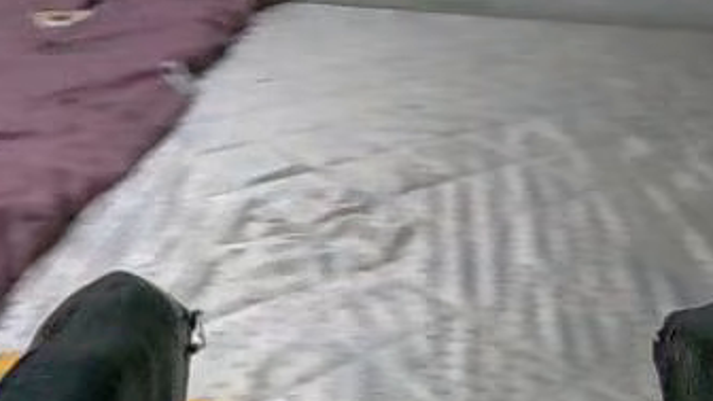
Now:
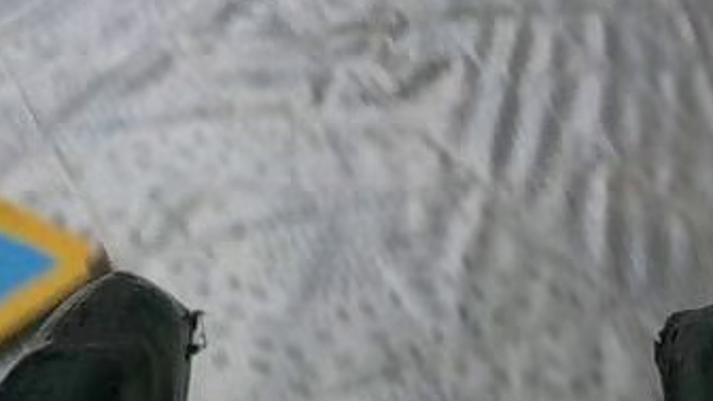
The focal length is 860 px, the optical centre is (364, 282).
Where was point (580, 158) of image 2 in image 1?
[526, 280]
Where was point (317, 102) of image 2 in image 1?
[328, 277]
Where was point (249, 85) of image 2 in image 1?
[276, 274]
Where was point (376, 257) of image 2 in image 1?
[404, 378]
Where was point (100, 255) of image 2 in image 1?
out of view
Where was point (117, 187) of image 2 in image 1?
[212, 365]
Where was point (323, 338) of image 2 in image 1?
out of view
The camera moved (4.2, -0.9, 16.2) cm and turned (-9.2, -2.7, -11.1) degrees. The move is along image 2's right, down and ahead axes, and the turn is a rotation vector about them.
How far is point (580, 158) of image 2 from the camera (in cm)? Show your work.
Same point in image 1: (526, 280)
Lens distortion: small
Without the rotation = (526, 280) rotated by (9.2, 2.7, 11.1) degrees = (581, 177)
Disparity in y = 177 - 158 = 19 px
Pixels from centre = 177 - 282 = -105 px
Depth = (focal length * move down - pixels from centre * move ahead) / disparity = (860 * (-0.9) - (-105) * 16.2) / 19 = (-774 - (-1701)) / 19 = 927 / 19 = 48.8 cm
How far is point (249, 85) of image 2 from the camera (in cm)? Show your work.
Same point in image 1: (276, 274)
Lens distortion: small
Without the rotation = (276, 274) rotated by (9.2, 2.7, 11.1) degrees = (332, 122)
Disparity in x = 332 - 249 = 83 px
Pixels from centre = 332 - 364 = -32 px
Depth = (focal length * move right - pixels from centre * move ahead) / disparity = (860 * 4.2 - (-32) * 16.2) / 83 = (3612 - (-518.4)) / 83 = 4130.4 / 83 = 49.8 cm
